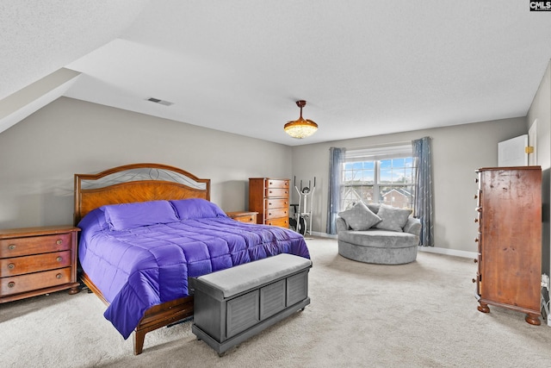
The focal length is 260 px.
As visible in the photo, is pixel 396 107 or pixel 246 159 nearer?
pixel 396 107

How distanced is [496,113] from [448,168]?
1.22 metres

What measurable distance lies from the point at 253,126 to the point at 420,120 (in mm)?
3060

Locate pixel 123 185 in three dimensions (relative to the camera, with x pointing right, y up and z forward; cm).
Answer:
(-235, -3, 406)

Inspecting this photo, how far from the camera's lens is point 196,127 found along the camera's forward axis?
529 cm

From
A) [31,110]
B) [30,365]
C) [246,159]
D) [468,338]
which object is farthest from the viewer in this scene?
[246,159]

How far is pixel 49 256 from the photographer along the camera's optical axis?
296 cm

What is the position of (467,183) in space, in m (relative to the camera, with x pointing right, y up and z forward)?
(3.57, 0.02, 4.88)

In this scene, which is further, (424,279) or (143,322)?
(424,279)

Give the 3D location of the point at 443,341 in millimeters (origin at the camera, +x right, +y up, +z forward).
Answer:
(1378, -1290, 2152)

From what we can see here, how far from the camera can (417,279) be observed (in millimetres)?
3641

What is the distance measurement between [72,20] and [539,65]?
3.91m

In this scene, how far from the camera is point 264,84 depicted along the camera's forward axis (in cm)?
312

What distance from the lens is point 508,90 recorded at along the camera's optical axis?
325cm

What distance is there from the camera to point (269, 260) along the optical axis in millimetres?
2648

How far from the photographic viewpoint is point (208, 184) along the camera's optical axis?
17.1ft

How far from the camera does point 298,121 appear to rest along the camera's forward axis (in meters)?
3.58

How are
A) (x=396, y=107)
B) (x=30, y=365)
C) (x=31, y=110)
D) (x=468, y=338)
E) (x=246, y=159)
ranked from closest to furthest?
(x=30, y=365)
(x=468, y=338)
(x=31, y=110)
(x=396, y=107)
(x=246, y=159)

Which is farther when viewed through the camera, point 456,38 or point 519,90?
point 519,90

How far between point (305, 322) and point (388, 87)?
9.14 feet

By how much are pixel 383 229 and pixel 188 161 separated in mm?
3943

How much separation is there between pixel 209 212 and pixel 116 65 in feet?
8.20

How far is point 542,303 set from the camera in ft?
8.63
